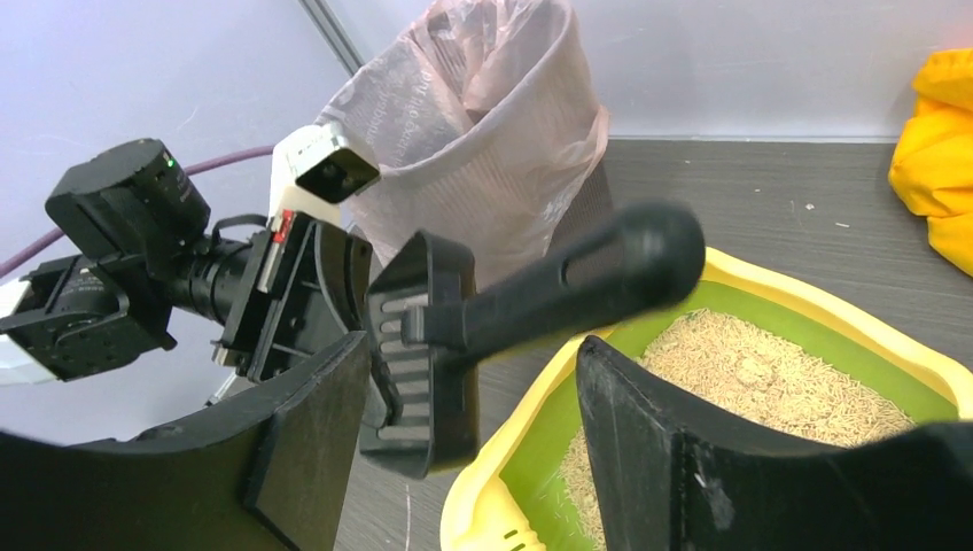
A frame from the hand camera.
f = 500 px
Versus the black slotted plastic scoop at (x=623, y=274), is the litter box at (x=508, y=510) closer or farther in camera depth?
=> Farther
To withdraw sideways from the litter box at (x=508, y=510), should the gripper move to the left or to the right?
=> Left
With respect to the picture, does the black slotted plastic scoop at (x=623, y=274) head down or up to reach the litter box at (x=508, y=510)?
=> Down
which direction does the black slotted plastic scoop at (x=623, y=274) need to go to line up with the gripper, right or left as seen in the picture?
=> Left
